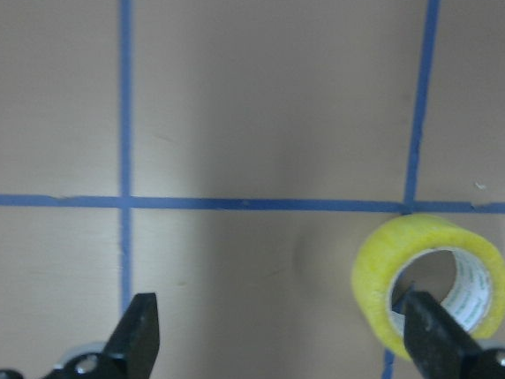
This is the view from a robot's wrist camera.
Should the hand be moved left or right to match up with the tape?
[A] left
[B] right
B

Give the along-axis distance from the fingertip plane to the tape.
[A] 281 millimeters
[B] 166 millimeters
B

